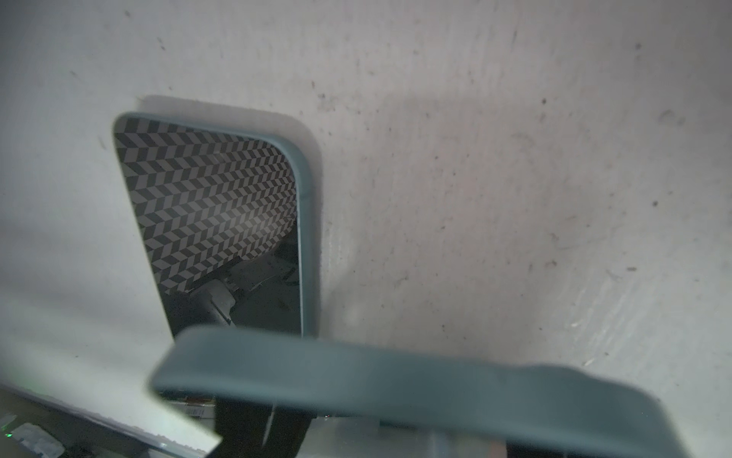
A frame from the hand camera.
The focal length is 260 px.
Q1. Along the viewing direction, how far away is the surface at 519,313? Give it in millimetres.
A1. 88 millimetres

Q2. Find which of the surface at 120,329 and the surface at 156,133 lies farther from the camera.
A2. the surface at 120,329

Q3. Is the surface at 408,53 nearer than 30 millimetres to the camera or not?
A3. no

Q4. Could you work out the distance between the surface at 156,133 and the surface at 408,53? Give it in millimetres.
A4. 89 millimetres

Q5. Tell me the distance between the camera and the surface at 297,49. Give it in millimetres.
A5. 73 millimetres

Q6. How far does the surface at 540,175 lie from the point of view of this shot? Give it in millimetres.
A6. 72 millimetres

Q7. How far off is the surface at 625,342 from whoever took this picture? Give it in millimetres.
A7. 84 millimetres

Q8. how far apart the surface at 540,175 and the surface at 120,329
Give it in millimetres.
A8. 214 millimetres

